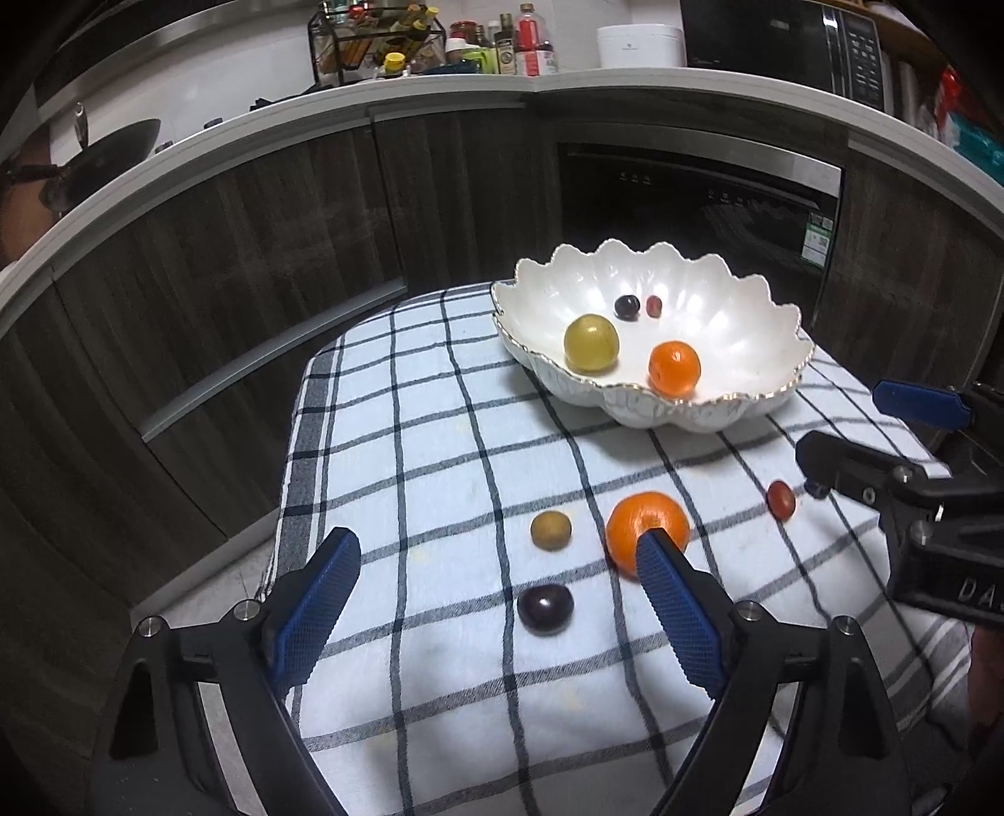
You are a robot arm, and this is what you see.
Checking: how far is the white scalloped bowl from my camera right now?
[A] 676 mm
[B] 308 mm
[C] 1485 mm
[B] 308 mm
Checking: how far is the dark fruit seen at 545,607 from my camera right now?
[A] 741 mm
[B] 172 mm
[C] 357 mm
[D] 83 mm
[B] 172 mm
Checking: how far is the yellow-green fruit seen at 590,338 from my camera right now?
[A] 302 mm
[B] 660 mm
[A] 302 mm
Tell me how wide the yellow-green fruit seen at 590,338 is.
[A] 46 mm
[B] 68 mm
[C] 100 mm
[D] 32 mm
[A] 46 mm
